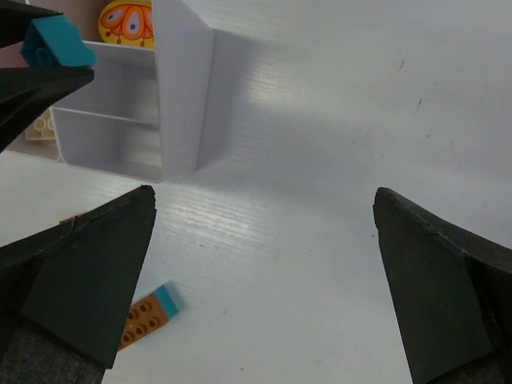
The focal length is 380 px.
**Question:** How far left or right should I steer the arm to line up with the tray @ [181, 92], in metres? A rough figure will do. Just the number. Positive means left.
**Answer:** +0.07

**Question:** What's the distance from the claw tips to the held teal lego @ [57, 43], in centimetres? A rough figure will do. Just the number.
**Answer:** 14

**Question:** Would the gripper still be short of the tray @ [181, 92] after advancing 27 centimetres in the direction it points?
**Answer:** No

